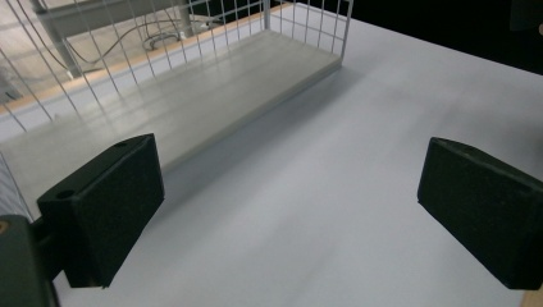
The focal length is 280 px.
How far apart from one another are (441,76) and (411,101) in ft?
0.29

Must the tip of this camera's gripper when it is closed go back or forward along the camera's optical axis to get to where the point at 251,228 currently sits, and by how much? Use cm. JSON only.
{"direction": "forward", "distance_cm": 11.3}

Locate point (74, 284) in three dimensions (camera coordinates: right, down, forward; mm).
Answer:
(-45, 30, 63)

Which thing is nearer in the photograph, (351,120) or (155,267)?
(155,267)

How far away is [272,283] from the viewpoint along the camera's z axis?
7.65 inches

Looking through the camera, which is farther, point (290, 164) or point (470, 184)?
point (290, 164)

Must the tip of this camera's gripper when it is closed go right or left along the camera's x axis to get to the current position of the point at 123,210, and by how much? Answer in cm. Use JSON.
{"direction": "left", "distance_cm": 4.9}

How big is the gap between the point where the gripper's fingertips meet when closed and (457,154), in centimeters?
5.5

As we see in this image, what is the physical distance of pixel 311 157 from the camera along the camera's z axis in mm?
280

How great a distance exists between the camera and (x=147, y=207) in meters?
0.08

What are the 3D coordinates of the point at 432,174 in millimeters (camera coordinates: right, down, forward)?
(50, 6, 86)

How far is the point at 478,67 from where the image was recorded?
407 millimetres

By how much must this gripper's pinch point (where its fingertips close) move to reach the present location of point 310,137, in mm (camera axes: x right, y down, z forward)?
(32, -20, 190)

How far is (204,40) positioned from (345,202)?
363mm

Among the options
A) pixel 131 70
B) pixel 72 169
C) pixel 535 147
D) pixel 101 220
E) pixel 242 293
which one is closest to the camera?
pixel 101 220

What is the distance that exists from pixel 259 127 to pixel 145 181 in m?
0.24

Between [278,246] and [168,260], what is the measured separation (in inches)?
3.26

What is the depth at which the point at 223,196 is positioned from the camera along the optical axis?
0.25 meters

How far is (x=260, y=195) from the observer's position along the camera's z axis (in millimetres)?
248

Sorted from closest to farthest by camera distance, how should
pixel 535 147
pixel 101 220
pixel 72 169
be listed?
pixel 101 220
pixel 72 169
pixel 535 147

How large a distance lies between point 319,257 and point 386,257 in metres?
0.05

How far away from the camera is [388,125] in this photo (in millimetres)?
315

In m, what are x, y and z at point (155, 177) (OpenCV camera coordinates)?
(-0.036, 0.007, 0.087)

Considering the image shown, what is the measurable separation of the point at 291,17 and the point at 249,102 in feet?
1.01

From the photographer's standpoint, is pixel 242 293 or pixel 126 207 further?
pixel 242 293

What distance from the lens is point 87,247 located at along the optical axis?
61mm

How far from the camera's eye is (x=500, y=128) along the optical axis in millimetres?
312
